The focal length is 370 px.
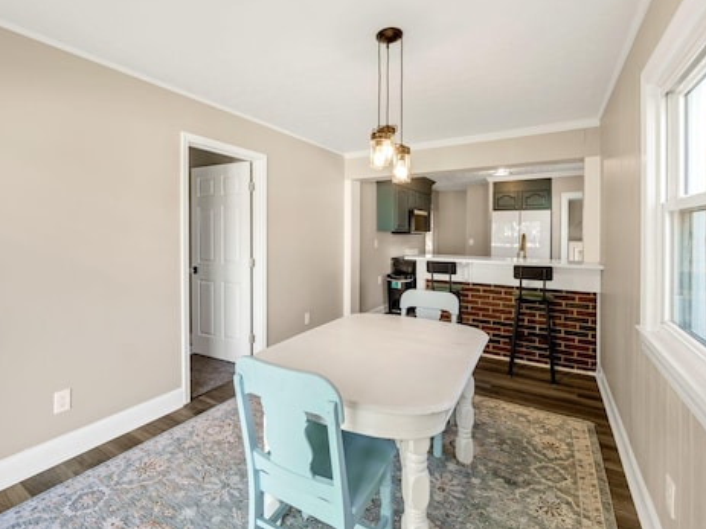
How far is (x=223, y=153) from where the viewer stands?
3.01 m

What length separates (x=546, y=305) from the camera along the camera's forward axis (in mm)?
3509

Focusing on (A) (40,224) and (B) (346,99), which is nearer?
(A) (40,224)

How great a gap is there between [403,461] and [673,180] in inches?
63.3

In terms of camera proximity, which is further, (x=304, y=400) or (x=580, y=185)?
(x=580, y=185)

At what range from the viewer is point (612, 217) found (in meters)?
2.69

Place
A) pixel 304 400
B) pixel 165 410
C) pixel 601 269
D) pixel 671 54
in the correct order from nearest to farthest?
pixel 304 400, pixel 671 54, pixel 165 410, pixel 601 269

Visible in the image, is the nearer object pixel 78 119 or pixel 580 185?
pixel 78 119

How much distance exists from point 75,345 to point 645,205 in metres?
3.04

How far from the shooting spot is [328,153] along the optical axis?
430 cm

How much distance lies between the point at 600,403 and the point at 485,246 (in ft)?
15.1

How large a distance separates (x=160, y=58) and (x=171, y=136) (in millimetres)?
552

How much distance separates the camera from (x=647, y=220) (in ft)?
5.69

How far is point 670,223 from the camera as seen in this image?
1.66 meters

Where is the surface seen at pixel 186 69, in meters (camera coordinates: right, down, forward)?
(-1.08, -1.26, 2.23)

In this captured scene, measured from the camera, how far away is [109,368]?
2.26 metres

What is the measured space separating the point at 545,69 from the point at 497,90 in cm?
38

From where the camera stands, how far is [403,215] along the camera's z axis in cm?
584

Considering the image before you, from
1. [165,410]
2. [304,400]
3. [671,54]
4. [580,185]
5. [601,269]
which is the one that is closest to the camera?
[304,400]

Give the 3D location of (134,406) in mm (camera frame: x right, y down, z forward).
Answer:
(-1464, 934, 2419)

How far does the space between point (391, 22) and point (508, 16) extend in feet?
1.83

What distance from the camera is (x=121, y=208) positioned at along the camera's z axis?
223 centimetres

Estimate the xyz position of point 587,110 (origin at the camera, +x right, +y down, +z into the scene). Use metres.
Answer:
(1.94, -1.30, 3.15)
